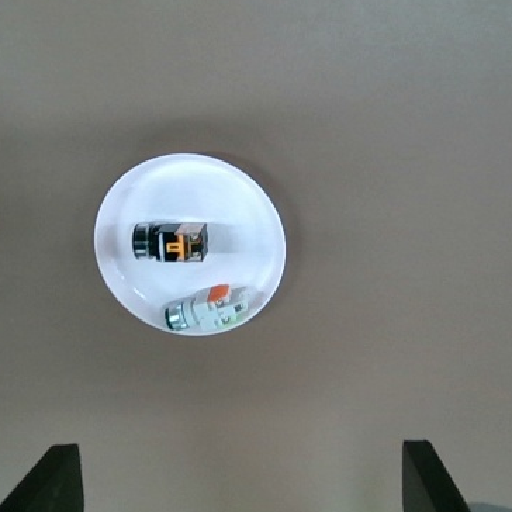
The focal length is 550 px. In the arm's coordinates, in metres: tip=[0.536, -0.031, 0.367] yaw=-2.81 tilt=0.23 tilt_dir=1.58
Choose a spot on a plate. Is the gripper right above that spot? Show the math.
Plate: pixel (179, 187)
Where the gripper would land: (290, 188)
Error right in the image: about -0.104 m
Error up in the image: about 0.001 m
Image right, in the arm's axes = (cos(yaw), sin(yaw)) = (cos(-2.81), sin(-2.81)) = (-0.946, -0.326)
Image up, in the arm's axes = (-sin(yaw), cos(yaw)) = (0.326, -0.946)
Move = error right * image right + error up * image up = -0.104 * (-0.946, -0.326) + 0.001 * (0.326, -0.946) = (0.099, 0.033) m
Target = tip + move = (0.536, -0.031) + (0.099, 0.033) = (0.635, 0.002) m
Distance to move = sqrt(0.099^2 + 0.033^2) = 0.104 m
Lined up (within 0.02 m)? 0.104 >= 0.02, so no
